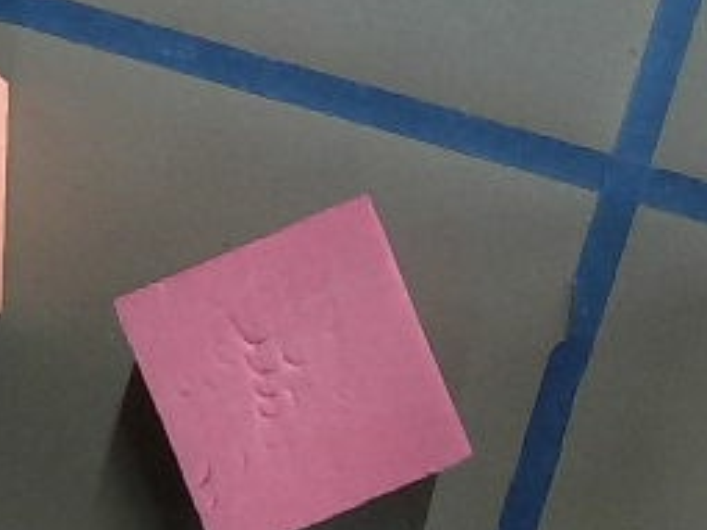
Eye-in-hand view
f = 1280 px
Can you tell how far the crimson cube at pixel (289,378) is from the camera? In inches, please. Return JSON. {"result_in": 10.9}
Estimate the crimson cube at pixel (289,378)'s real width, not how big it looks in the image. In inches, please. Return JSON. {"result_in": 2.3}
